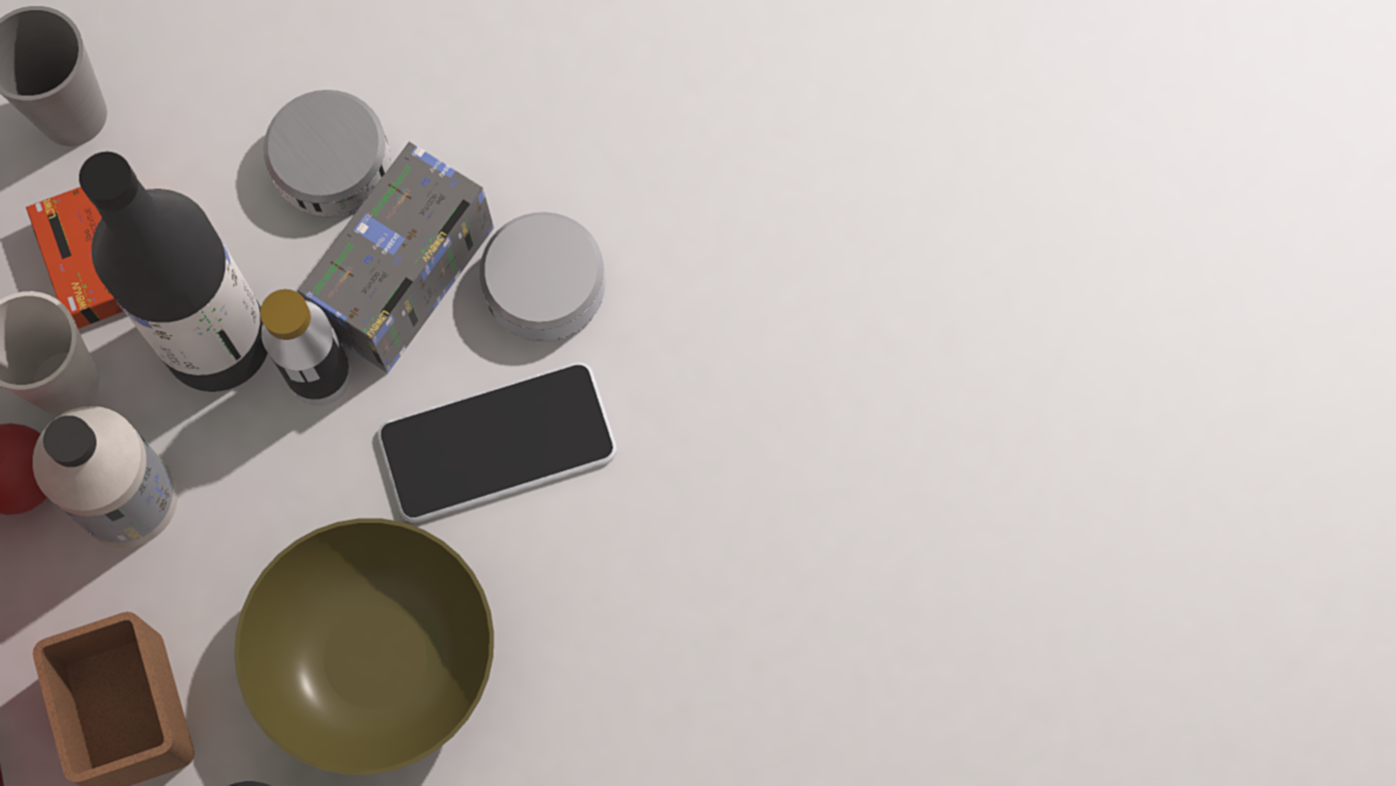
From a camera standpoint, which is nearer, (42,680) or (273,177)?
(42,680)

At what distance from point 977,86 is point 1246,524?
36.3cm

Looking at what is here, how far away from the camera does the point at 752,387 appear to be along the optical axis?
161.0 centimetres

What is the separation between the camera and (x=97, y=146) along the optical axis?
5.476ft

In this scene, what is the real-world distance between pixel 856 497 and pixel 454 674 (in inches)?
11.58

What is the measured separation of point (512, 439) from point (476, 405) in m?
0.035

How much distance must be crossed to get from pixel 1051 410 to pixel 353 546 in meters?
0.480

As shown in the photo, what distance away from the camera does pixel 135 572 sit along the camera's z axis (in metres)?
1.579

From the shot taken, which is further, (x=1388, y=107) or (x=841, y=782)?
(x=1388, y=107)

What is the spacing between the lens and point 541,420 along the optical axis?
1597 millimetres

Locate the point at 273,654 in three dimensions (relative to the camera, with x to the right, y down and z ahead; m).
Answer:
(-0.279, 0.172, 1.541)

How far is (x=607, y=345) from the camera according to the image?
162.1cm

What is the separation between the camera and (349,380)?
161.1 centimetres

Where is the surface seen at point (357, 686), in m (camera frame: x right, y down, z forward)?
(-0.225, 0.194, 1.551)

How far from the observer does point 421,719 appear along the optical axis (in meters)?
1.537

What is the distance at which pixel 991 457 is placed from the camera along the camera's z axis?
1.594 metres
